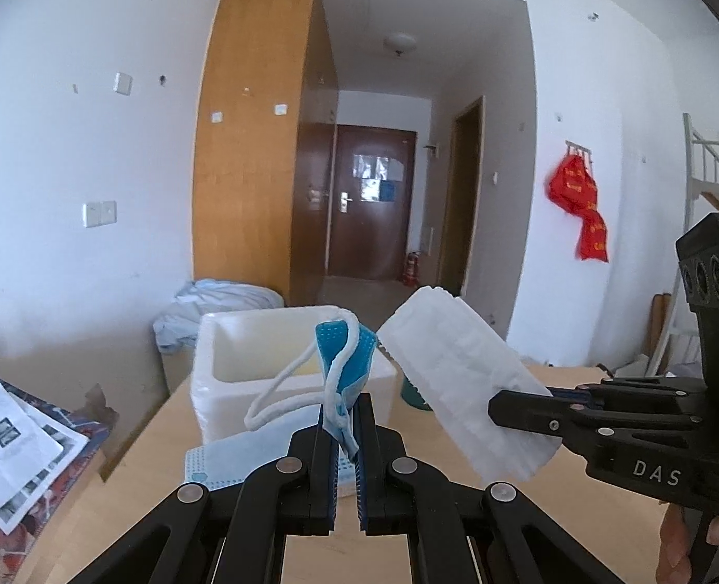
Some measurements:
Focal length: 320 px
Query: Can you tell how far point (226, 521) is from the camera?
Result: It's roughly 0.06 metres from the lens.
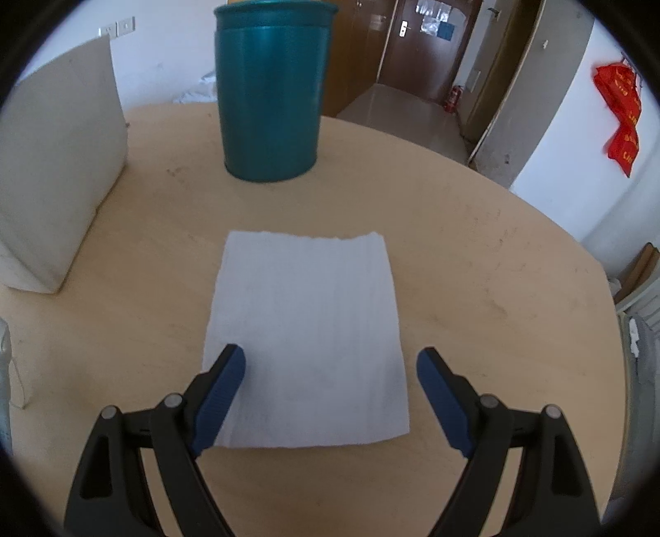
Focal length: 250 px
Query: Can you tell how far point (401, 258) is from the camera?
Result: It's roughly 0.17 metres from the lens.
